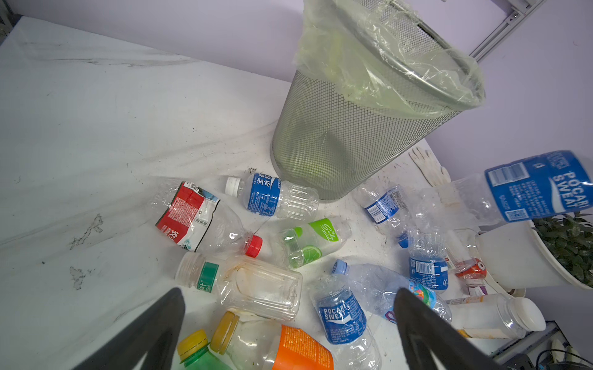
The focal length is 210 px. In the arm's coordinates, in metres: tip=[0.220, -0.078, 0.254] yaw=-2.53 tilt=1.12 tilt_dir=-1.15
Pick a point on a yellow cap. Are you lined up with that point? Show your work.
Yellow cap: at (196, 341)
Where the gripper would land if lowered straight down: (224, 326)
Error right in the image: about -0.029 m
Error up in the image: about -0.013 m
Image right, in the arm's axes = (cos(yaw), sin(yaw)) = (cos(-2.53), sin(-2.53)) = (-0.819, -0.574)
Image up, in the arm's axes = (-sin(yaw), cos(yaw)) = (0.574, -0.819)
Move = error right * image right + error up * image up = -0.029 * (-0.819, -0.574) + (-0.013) * (0.574, -0.819) = (0.016, 0.027) m
New position = tip + move = (0.220, -0.078) + (0.016, 0.027) = (0.236, -0.051) m
Length of the move = sqrt(0.016^2 + 0.027^2) = 0.031 m
Lined up (within 0.02 m)? 0.031 >= 0.02, so no
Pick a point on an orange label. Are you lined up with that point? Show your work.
Orange label: at (301, 352)
Where the gripper would land if lowered straight down: (224, 326)
Error right in the image: about 0.095 m
Error up in the image: about -0.025 m
Image right, in the arm's axes = (cos(yaw), sin(yaw)) = (cos(-2.53), sin(-2.53)) = (-0.819, -0.574)
Image up, in the arm's axes = (-sin(yaw), cos(yaw)) = (0.574, -0.819)
Move = error right * image right + error up * image up = 0.095 * (-0.819, -0.574) + (-0.025) * (0.574, -0.819) = (-0.092, -0.034) m
New position = tip + move = (0.220, -0.078) + (-0.092, -0.034) = (0.128, -0.112) m
Length of the move = sqrt((-0.092)^2 + (-0.034)^2) = 0.098 m
Lined up (within 0.02 m)? 0.098 >= 0.02, so no
